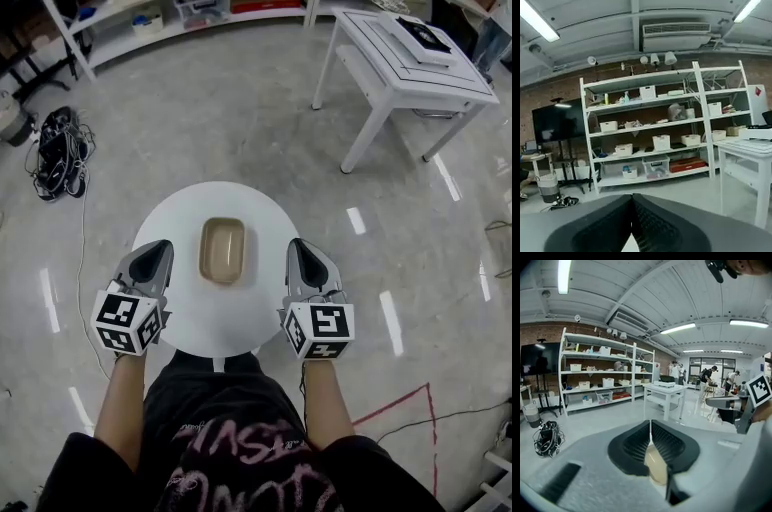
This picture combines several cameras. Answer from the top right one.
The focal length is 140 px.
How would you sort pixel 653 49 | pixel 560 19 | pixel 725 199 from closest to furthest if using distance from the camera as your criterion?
pixel 725 199, pixel 560 19, pixel 653 49

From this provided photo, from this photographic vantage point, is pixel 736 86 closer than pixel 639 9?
No

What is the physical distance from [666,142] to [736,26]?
9.596ft

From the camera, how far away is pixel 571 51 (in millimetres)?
2456

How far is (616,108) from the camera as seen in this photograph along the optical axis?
221.9cm

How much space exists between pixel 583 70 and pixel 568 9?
1.372 meters

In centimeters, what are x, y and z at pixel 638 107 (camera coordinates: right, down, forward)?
(-13.5, -36.3, 257.6)

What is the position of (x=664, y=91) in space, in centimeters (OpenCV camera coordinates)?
(38.8, -69.3, 271.8)

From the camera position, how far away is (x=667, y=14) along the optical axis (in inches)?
78.73

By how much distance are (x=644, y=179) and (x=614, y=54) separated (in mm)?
2454

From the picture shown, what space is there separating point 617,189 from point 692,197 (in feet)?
4.065

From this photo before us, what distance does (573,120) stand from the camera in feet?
7.372

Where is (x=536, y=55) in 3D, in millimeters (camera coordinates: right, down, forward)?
(-2126, -1413, 2027)

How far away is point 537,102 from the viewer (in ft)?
8.547

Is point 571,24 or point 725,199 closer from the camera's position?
point 725,199

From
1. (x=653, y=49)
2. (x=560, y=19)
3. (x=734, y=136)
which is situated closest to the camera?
(x=560, y=19)

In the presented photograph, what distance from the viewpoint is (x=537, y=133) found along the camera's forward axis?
220.6 centimetres

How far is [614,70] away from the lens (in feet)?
8.940

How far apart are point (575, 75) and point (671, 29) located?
7.090 ft

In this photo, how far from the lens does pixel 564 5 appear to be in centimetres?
135.7

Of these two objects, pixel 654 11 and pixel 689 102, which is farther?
pixel 689 102

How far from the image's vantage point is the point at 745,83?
2199 mm

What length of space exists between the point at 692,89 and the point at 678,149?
135.5 cm
